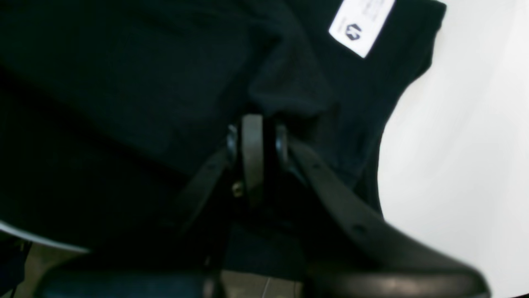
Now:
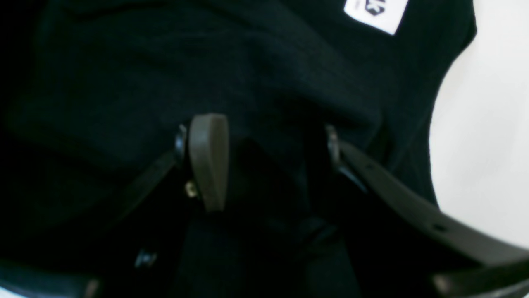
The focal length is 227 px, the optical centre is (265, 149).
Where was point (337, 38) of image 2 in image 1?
[324, 48]
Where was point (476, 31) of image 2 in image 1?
[430, 64]
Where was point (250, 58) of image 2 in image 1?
[249, 51]
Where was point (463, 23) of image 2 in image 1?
[420, 57]
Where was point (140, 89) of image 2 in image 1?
[147, 61]
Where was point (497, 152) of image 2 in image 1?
[435, 163]
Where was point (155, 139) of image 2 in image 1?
[155, 107]
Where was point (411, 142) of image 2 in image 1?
[369, 143]
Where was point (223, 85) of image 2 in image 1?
[223, 71]
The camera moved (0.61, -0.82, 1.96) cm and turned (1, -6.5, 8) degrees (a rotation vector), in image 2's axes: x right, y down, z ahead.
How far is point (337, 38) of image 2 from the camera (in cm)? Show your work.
Match in image 1: (324, 48)
Lens distortion: small
With the camera's turn undone = (324, 48) rotated by (-1, 6.5, -8) degrees = (337, 40)
Parallax in y = 40 − 38 = 2 px, too small to triangulate
Estimated depth ≈ 12.1 cm
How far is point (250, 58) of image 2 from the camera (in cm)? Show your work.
Match in image 1: (249, 51)
Lens distortion: small
With the camera's turn undone = (249, 51) rotated by (-1, 6.5, -8) degrees = (262, 57)
Parallax in x = 262 − 250 = 12 px
Pixels from centre = 262 − 265 = -3 px
Depth = (focal length × move right − pixels from centre × move ahead) / parallax = (227 × 0.61 − (-3) × 1.96) / 12 = (138.47 − (-5.88)) / 12 = 144.35 / 12 = 12.0 cm
